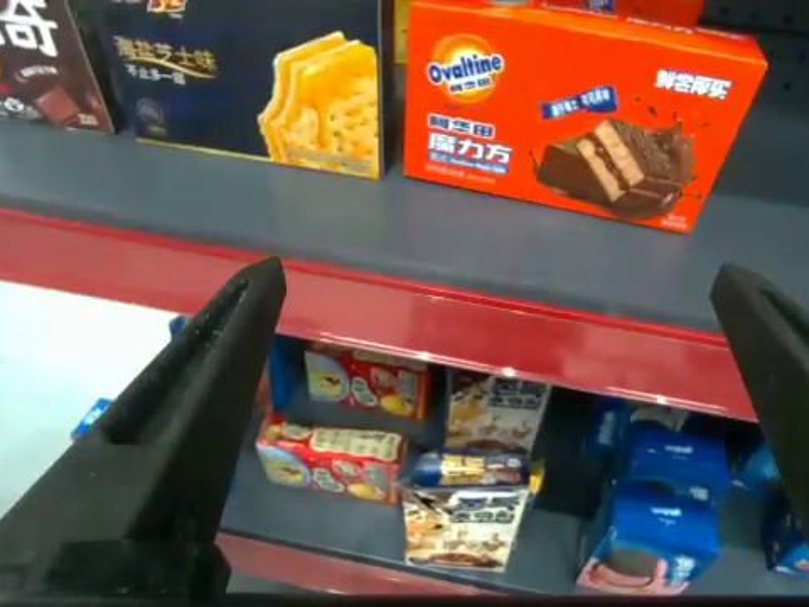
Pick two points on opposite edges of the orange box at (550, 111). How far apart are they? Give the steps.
True span ~ 16.8 cm
Opposite edges: (407, 92), (734, 136)
Span in the image = sqrt((734 - 407)**2 + (136 - 92)**2) = 330 px
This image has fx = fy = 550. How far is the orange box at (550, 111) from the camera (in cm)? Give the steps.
Distance from the camera = focal length * true span / span in the image = 550 * 16.8 / 330 = 28.0 cm
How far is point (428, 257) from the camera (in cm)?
27.6
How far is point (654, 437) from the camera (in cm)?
56.0
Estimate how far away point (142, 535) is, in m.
0.069
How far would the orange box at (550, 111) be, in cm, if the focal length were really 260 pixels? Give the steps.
Distance from the camera = focal length * true span / span in the image = 260 * 16.8 / 330 = 13.2 cm
